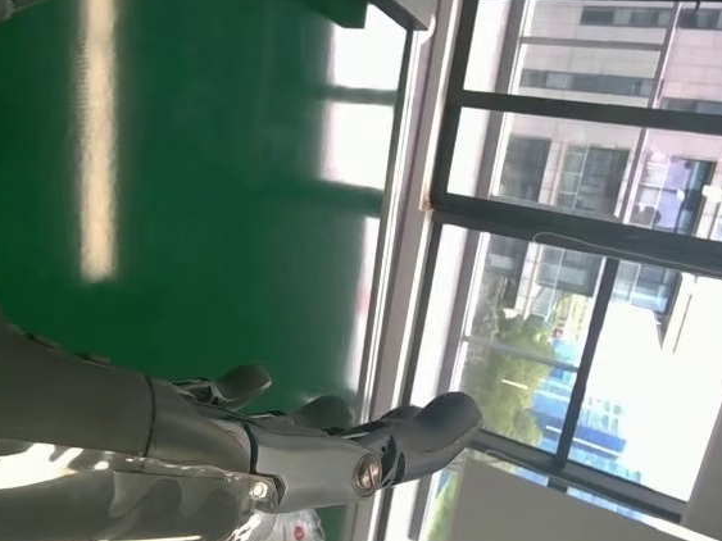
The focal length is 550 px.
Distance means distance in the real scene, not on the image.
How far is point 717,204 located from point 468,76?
4.358 feet

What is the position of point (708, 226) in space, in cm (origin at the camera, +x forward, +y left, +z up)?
(250.9, -152.8, 19.5)

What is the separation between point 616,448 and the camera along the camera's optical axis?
2.767 metres

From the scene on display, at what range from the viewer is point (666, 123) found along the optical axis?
257.6 cm

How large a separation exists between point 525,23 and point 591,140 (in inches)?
27.51

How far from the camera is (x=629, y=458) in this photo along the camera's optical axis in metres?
2.735

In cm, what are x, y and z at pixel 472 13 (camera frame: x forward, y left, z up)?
(289.5, -57.6, 133.8)

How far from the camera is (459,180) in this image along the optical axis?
3.034m

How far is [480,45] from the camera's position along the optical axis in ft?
9.710

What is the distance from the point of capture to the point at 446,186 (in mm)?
3010

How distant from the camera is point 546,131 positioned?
9.266 ft

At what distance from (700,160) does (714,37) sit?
0.540 metres

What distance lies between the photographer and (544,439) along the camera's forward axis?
295.8 cm

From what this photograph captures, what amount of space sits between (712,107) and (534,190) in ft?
2.692

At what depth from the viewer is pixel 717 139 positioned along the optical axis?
2496mm

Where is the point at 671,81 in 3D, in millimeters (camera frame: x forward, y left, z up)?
(2574, -1406, 860)
